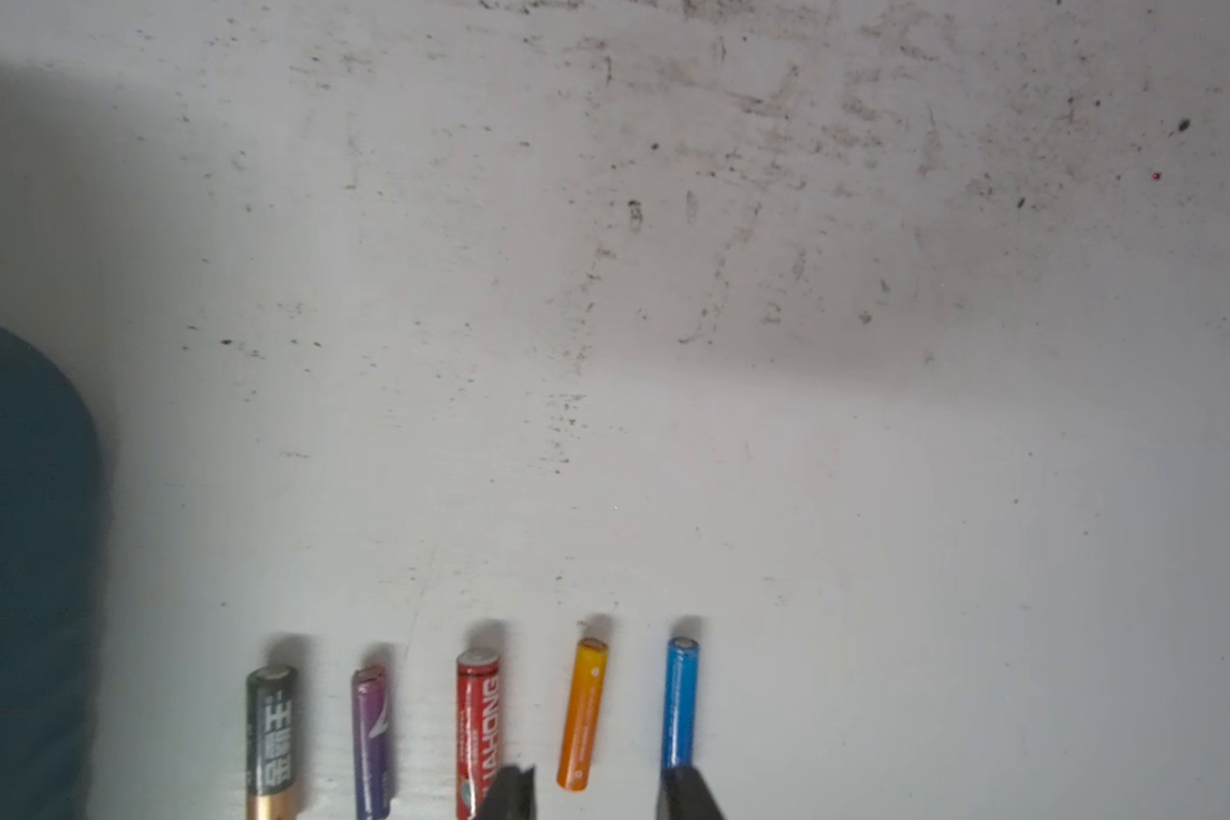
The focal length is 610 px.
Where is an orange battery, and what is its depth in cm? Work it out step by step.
Location: (589, 653)
Edges: (571, 790), (594, 638)
Size in the image = √((594 - 571)² + (790 - 638)²) = 154 px
Physical size ≈ 4.6 cm
Depth = focal length · physical size / size in the image = 610 · 4.6 / 154 = 18.2 cm
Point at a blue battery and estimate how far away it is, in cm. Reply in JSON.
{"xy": [680, 653], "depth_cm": 19.4}
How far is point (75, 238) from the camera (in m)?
0.179
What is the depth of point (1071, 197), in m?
0.203
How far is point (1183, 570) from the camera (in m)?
0.214
